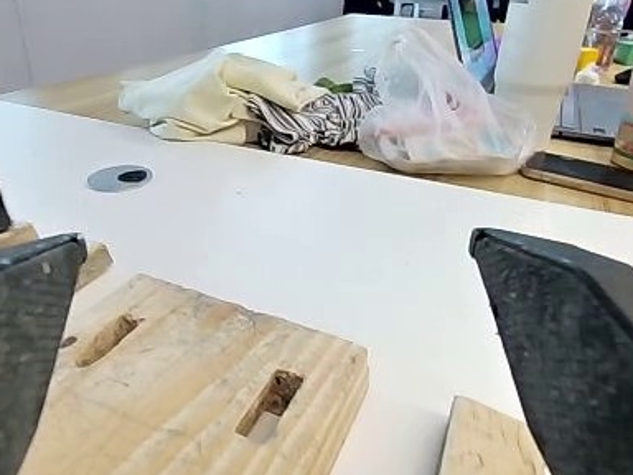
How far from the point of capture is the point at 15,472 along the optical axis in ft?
0.228

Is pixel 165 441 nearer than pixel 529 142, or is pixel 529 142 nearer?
pixel 165 441

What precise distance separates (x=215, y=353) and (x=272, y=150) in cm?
39.7

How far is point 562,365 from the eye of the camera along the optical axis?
0.075 m

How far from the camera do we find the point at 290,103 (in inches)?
23.15

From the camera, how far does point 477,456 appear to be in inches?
7.65

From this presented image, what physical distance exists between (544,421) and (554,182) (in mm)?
513

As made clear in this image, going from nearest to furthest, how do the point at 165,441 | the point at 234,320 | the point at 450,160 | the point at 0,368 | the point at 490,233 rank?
the point at 0,368
the point at 490,233
the point at 165,441
the point at 234,320
the point at 450,160

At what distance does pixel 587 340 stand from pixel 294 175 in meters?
0.431

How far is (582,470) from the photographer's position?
0.232ft

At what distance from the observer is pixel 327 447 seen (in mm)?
188

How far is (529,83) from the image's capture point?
578mm

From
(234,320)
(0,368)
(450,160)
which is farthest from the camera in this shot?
(450,160)

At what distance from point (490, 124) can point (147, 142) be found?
374 millimetres

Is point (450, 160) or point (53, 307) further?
point (450, 160)

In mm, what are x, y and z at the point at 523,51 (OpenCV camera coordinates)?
(225, -204, 571)

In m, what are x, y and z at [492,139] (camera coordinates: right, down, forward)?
(0.177, -0.100, 0.527)

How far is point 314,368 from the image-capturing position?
214mm

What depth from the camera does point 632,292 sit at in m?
0.068

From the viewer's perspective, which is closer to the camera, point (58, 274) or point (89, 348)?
point (58, 274)

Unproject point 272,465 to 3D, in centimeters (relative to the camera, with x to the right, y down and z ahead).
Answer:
(-1.5, 7.8, 17.1)

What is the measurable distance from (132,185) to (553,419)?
1.428 feet

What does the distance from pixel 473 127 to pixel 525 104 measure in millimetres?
109
